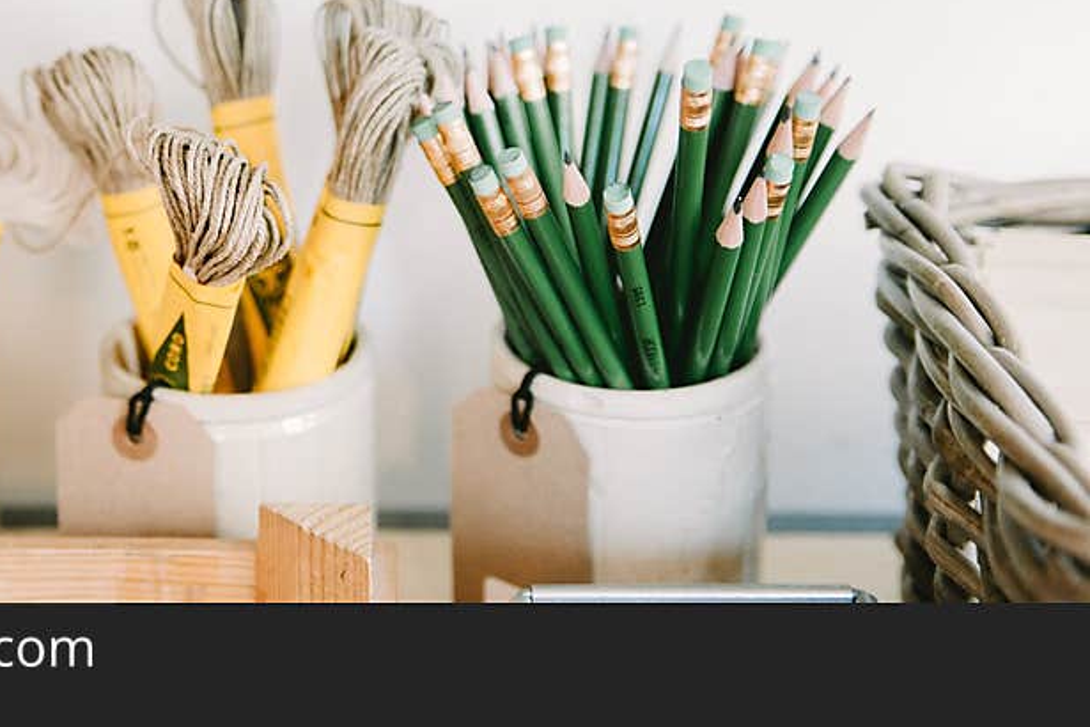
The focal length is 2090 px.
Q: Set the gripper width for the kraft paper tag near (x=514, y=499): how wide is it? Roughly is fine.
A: 4 cm
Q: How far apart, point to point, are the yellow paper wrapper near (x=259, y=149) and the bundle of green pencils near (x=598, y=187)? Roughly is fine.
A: 10 cm
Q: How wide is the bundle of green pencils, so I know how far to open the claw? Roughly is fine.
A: 11 cm
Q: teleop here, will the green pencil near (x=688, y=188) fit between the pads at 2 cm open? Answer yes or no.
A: Yes
